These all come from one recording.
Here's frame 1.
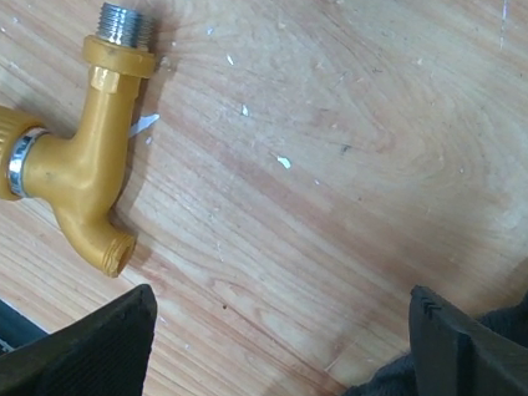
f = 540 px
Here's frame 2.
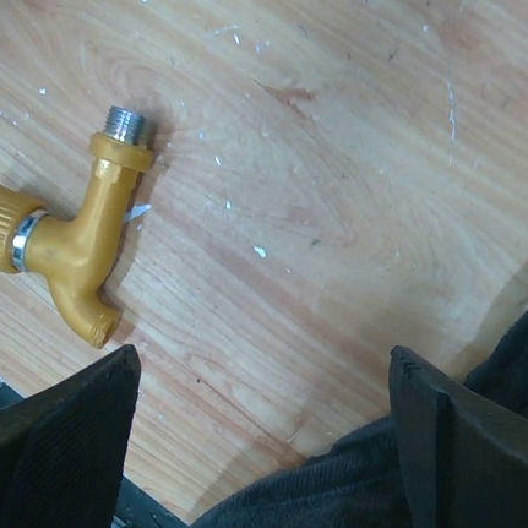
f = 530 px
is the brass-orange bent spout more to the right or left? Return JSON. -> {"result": "left"}
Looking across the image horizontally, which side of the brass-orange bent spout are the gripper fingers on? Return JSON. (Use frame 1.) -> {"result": "right"}
